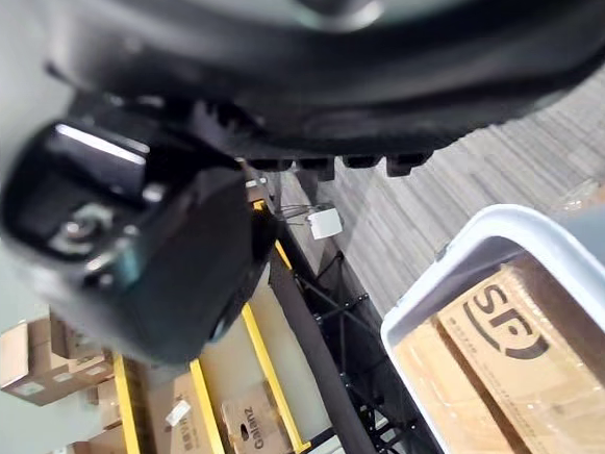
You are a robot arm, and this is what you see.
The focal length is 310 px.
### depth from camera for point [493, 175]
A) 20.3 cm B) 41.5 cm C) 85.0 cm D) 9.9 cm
C) 85.0 cm

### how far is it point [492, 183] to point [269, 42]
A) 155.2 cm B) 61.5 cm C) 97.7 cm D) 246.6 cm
C) 97.7 cm

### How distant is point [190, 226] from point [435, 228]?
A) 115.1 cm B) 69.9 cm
A) 115.1 cm

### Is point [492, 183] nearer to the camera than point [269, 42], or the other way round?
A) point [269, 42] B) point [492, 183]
A) point [269, 42]

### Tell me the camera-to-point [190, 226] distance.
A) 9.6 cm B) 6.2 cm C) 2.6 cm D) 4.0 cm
B) 6.2 cm

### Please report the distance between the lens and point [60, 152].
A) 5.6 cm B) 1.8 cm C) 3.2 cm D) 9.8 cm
A) 5.6 cm

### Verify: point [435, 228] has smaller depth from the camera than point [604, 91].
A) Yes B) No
B) No

